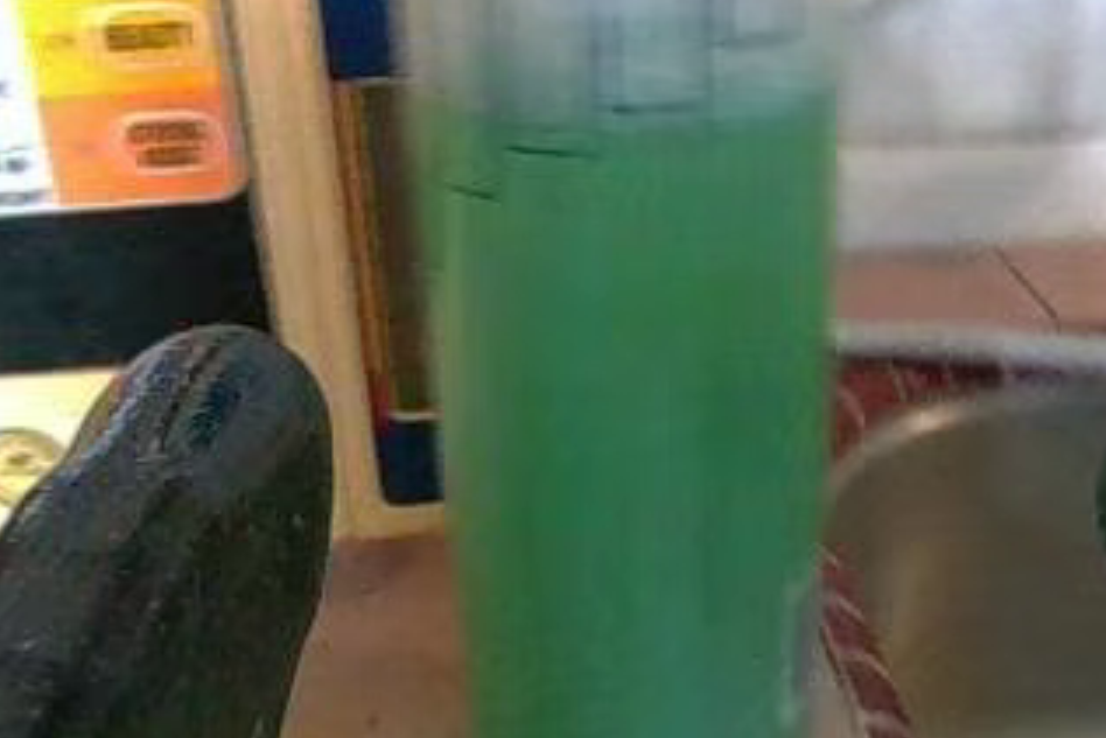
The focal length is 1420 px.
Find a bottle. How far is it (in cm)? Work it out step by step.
Location: (631, 358)
Endpoints: (421, 194), (831, 194)
Apparent size = 831 - 421 = 410 px
True size ≈ 5.5 cm
Depth = focal length * true size / apparent size = 1420 * 5.5 / 410 = 19.0 cm
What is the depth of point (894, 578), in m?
0.39
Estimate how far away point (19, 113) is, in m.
0.24
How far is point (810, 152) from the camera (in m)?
0.19
